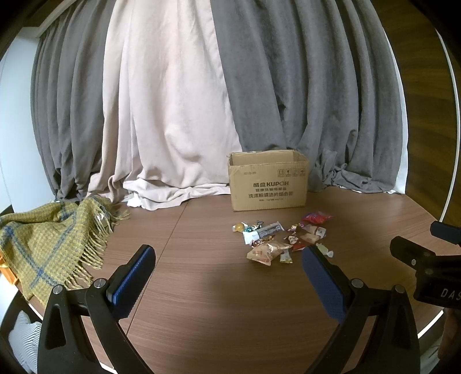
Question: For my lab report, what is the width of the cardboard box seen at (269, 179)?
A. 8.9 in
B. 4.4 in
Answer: A

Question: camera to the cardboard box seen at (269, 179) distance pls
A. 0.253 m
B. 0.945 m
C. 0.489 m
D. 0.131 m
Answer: C

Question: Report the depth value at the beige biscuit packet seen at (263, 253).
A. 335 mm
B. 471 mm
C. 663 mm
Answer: A

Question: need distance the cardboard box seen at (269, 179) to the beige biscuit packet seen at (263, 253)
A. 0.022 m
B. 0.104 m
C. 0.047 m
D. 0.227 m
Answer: D

